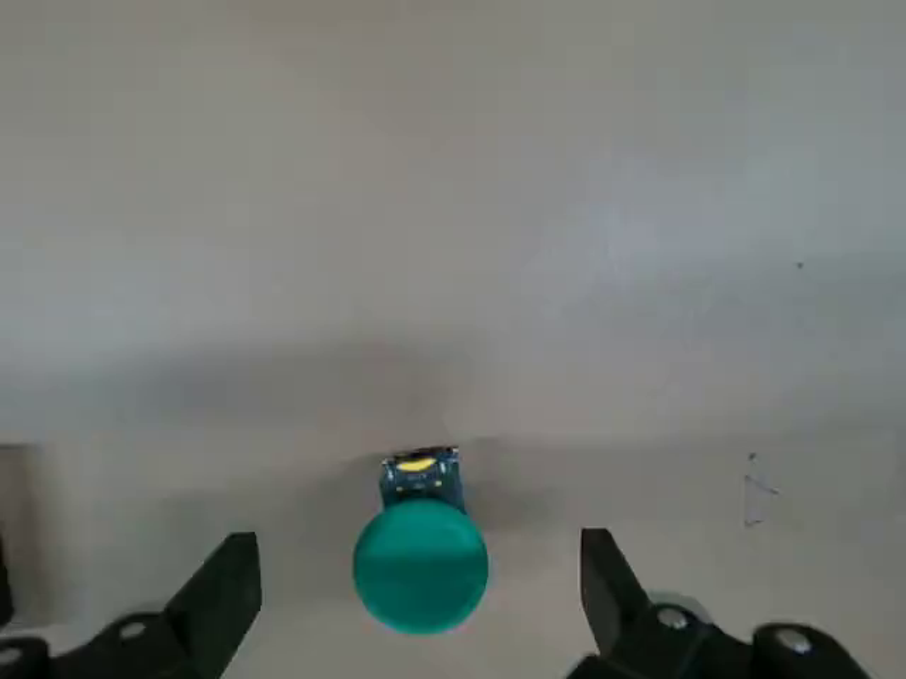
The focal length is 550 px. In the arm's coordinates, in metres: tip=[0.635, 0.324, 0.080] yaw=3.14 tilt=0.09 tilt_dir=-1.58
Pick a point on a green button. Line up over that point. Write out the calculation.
Green button: at (421, 560)
Where the gripper would land: (425, 530)
Error right in the picture ≈ -0.001 m
Error up in the picture ≈ -0.008 m
Picture right, in the arm's axes = (cos(yaw), sin(yaw)) = (cos(3.14), sin(3.14)) = (-1.000, 0.002)
Picture up, in the arm's axes = (-sin(yaw), cos(yaw)) = (-0.002, -1.000)
Move = error right · picture right + error up · picture up = -0.001 · (-1.000, 0.002) + (-0.008) · (-0.002, -1.000) = (0.001, 0.008) m
Target = tip + move = (0.635, 0.324) + (0.001, 0.008) = (0.636, 0.332) m
Distance to move = √(0.001² + 0.008²) = 0.008 m
Lined up already (within 0.02 m)? 0.008 < 0.02, so yes
